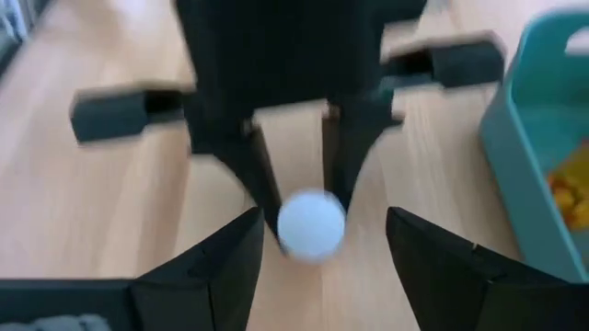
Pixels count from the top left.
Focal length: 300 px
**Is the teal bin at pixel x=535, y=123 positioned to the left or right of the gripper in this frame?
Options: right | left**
right

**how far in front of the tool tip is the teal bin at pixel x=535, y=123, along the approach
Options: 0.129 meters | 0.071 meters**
0.129 meters

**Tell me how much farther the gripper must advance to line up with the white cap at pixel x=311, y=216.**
0.006 meters

